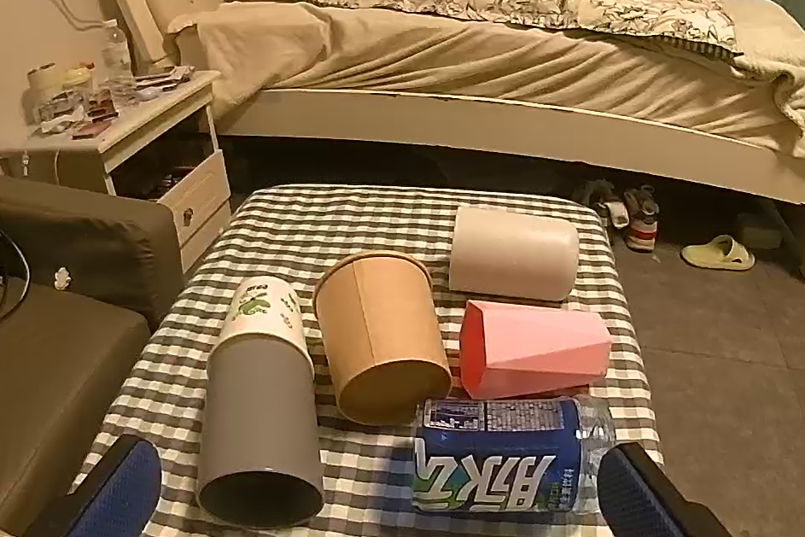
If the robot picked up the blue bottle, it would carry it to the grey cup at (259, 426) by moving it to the left in the frame.
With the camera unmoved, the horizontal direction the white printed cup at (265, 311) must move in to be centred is right.
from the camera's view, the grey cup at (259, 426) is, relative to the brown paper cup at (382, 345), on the left.
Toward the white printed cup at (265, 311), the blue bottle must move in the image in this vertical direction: up.
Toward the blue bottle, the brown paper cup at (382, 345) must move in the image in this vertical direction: down.
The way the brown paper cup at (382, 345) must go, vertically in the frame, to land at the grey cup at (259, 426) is down.
